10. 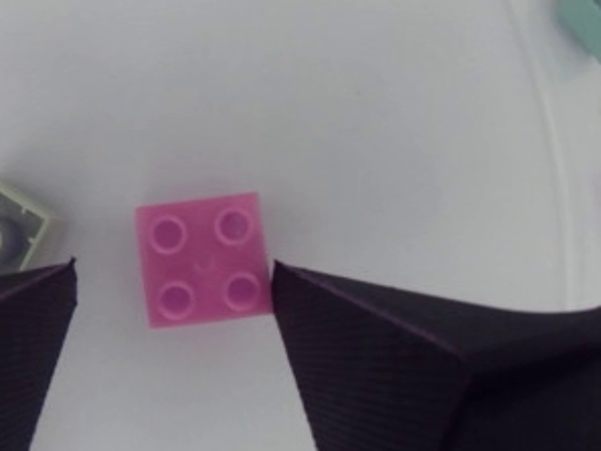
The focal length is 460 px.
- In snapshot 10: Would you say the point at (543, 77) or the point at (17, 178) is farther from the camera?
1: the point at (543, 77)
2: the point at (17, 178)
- 1
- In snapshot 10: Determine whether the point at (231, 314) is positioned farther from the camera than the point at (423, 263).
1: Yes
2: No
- 2
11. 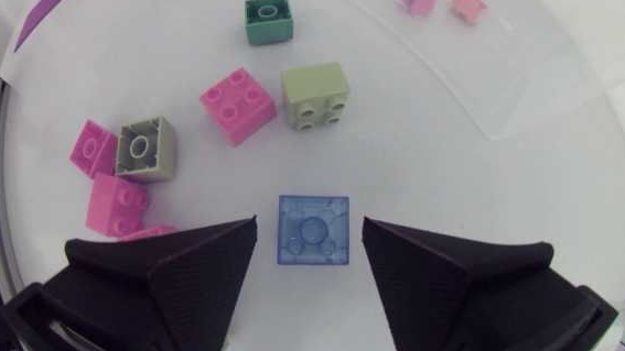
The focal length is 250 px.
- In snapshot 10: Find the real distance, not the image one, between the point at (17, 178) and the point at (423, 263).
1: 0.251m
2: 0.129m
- 2
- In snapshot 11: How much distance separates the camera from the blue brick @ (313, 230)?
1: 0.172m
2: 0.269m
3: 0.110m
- 3
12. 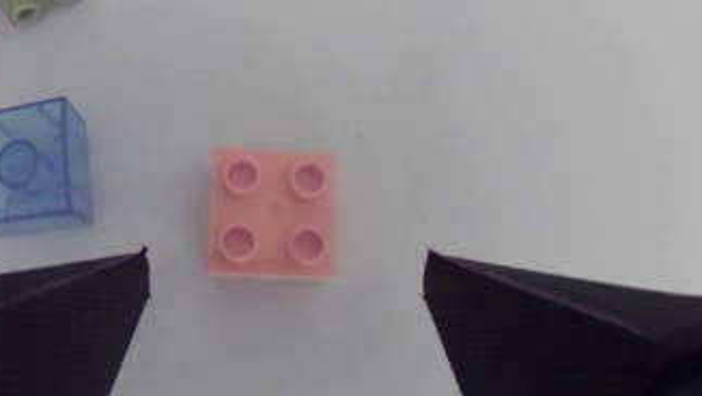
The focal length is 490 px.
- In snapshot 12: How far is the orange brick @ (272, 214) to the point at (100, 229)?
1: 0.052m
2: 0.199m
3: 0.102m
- 1
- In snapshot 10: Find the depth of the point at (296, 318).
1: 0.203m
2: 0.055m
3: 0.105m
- 3
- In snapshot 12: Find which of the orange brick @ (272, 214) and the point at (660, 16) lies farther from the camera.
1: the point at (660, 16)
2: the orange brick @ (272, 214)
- 1
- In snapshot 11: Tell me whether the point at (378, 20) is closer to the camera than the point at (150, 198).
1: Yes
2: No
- 2
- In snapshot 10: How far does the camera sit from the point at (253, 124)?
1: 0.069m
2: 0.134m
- 2
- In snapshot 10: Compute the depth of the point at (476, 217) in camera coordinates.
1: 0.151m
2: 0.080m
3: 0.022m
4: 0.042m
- 1
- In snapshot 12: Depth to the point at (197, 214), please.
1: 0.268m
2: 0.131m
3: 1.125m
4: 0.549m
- 2
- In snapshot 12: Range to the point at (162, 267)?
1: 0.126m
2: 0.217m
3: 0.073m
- 1
